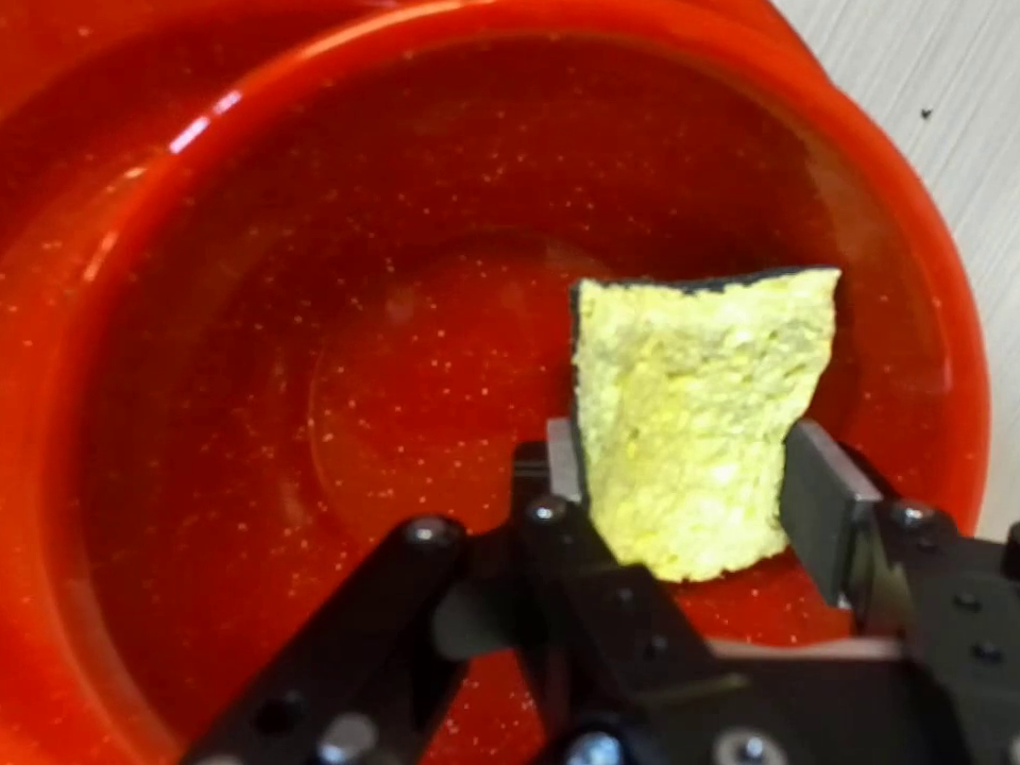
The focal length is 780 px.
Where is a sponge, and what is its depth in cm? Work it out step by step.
Pixel: (702, 403)
Endpoints: (705, 282), (711, 579)
Span in the image = √((711 − 705)² + (579 − 282)²) = 297 px
Real span ≈ 6.4 cm
Depth = focal length × real span ÷ span in the image = 780 × 6.4 ÷ 297 = 16.8 cm
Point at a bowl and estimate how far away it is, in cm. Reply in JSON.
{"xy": [406, 361], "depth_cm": 18.1}
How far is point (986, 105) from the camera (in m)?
0.185
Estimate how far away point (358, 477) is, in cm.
18.6
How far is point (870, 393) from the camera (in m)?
0.170
